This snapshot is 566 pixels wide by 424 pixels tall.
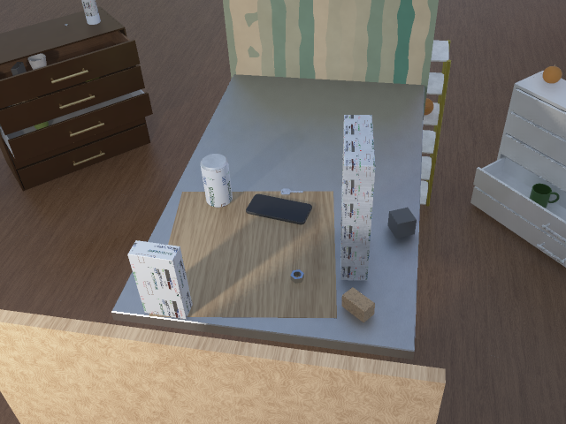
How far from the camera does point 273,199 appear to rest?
150.7cm

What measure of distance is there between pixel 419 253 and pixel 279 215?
3.859 ft

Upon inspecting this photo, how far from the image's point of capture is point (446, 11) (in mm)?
4240

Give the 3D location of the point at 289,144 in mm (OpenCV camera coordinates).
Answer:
(19, -189, 1699)

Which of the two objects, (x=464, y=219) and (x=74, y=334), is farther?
(x=464, y=219)

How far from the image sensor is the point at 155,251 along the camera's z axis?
45.28 inches

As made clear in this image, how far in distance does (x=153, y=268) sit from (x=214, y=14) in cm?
357.1

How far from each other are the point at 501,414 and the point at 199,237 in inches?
46.17

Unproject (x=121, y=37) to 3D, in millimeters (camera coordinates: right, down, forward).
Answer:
(-739, -800, 2784)

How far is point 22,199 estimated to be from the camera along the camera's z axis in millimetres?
2855

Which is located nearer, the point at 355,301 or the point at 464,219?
the point at 355,301

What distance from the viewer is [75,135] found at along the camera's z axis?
8.916 feet

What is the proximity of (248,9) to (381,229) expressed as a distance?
86.4 centimetres

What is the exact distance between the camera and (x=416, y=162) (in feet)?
5.289

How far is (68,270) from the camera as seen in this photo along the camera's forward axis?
2.486 metres

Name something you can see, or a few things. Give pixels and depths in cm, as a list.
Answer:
- phone (279, 208): 147.8 cm
- block (401, 223): 136.6 cm

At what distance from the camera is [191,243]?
1.411 metres

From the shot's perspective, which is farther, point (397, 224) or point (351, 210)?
point (397, 224)
